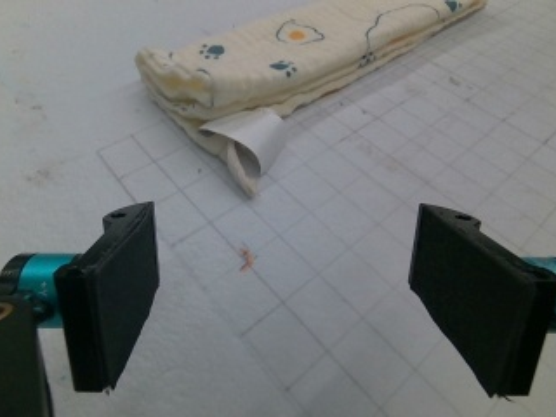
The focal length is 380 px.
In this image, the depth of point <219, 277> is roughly 150 mm.
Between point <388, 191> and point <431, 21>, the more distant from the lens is point <431, 21>.
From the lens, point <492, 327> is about 76 mm away.
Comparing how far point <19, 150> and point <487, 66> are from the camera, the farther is point <487, 66>.
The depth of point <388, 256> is 164 mm.
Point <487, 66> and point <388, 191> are 150 mm apart.
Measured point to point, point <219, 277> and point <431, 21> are 229 mm apart.
